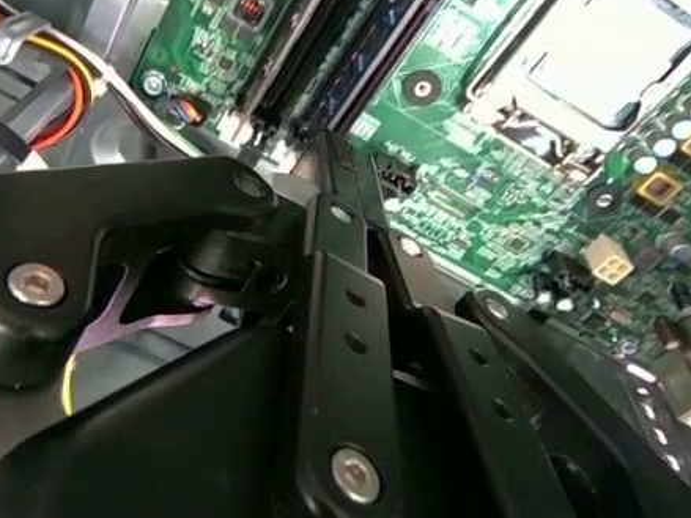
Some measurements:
<question>how far away is point x=321, y=304 from point x=676, y=180
A. 27.4 centimeters
B. 16.0 centimeters</question>
<answer>B</answer>
<question>how far away is point x=600, y=306 from point x=167, y=495
A. 46.6 centimeters
B. 21.6 centimeters
C. 10.0 centimeters
D. 100.6 centimeters</question>
<answer>B</answer>
<question>how far away is point x=137, y=265 from point x=173, y=309</question>
<answer>1.3 centimeters</answer>
<question>Work out how far point x=173, y=309 is from the camera's viewpoint.
A. 10.9 centimeters
B. 22.9 centimeters
C. 5.2 centimeters</question>
<answer>A</answer>
<question>From the camera, how far is point x=137, y=265?
A. 19.4 centimeters
B. 5.1 centimeters
C. 10.0 centimeters</question>
<answer>C</answer>
<question>Depth estimate for point x=167, y=495, please.
A. 12.5 centimeters
B. 6.2 centimeters
C. 51.0 centimeters
D. 25.2 centimeters</question>
<answer>B</answer>
<question>Can you tell how far point x=676, y=180 is from the camera?
A. 11.0 centimeters
B. 6.0 centimeters
C. 20.4 centimeters
D. 3.2 centimeters</question>
<answer>C</answer>
<question>Check whether the distance from the camera to point x=123, y=37 exceeds 10 centimeters.
A. Yes
B. No</question>
<answer>A</answer>
